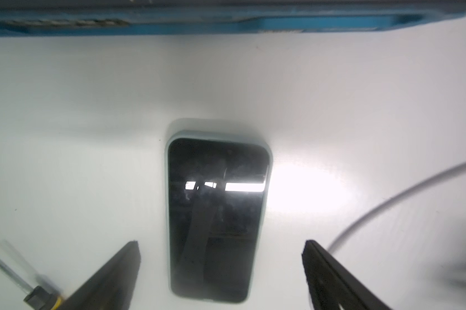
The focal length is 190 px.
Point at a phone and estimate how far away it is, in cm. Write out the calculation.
Location: (218, 166)
Edge pixels: (167, 212), (261, 222)
Apparent span = √((261 − 167)² + (222 − 212)²) = 95 px
Actual span ≈ 7.2 cm
Depth = focal length × actual span / apparent span = 190 × 7.2 / 95 = 14.4 cm
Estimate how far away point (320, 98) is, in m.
0.123
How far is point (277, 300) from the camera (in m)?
0.180
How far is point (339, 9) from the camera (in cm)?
7.2
